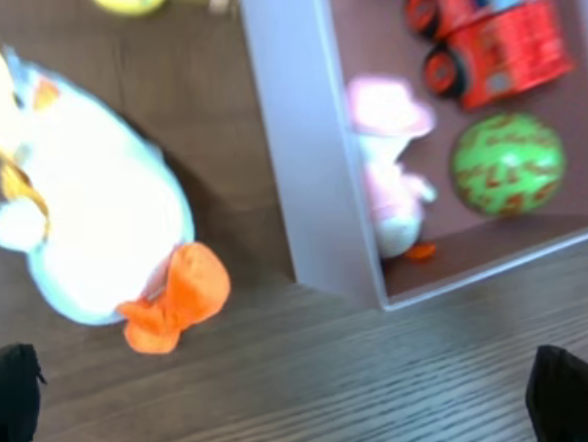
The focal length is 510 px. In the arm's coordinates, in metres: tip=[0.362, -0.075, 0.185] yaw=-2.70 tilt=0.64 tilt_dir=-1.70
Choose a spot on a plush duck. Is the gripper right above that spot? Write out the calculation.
Plush duck: pixel (90, 214)
Going straight down, the gripper lands at: (173, 292)
Error right in the picture ~ -0.032 m
Error up in the picture ~ 0.031 m
Picture right, in the arm's axes = (cos(yaw), sin(yaw)) = (cos(-2.70), sin(-2.70)) = (-0.904, -0.427)
Picture up, in the arm's axes = (-sin(yaw), cos(yaw)) = (0.427, -0.904)
Move = error right * picture right + error up * picture up = -0.032 * (-0.904, -0.427) + 0.031 * (0.427, -0.904) = (0.042, -0.014) m
Goal = tip + move = (0.362, -0.075) + (0.042, -0.014) = (0.404, -0.089) m
Distance to move = sqrt(0.042**2 + (-0.014)**2) = 0.044 m
Lined up (within 0.02 m)? 0.044 >= 0.02, so no
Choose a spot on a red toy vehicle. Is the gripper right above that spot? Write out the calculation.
Red toy vehicle: pixel (478, 8)
Going straight down, the gripper lands at: (173, 292)
Error right in the picture ~ 0.179 m
Error up in the picture ~ 0.156 m
Picture right, in the arm's axes = (cos(yaw), sin(yaw)) = (cos(-2.70), sin(-2.70)) = (-0.904, -0.427)
Picture up, in the arm's axes = (-sin(yaw), cos(yaw)) = (0.427, -0.904)
Move = error right * picture right + error up * picture up = 0.179 * (-0.904, -0.427) + 0.156 * (0.427, -0.904) = (-0.095, -0.217) m
Goal = tip + move = (0.362, -0.075) + (-0.095, -0.217) = (0.267, -0.292) m
Distance to move = sqrt((-0.095)**2 + (-0.217)**2) = 0.237 m
Lined up (within 0.02 m)? 0.237 >= 0.02, so no
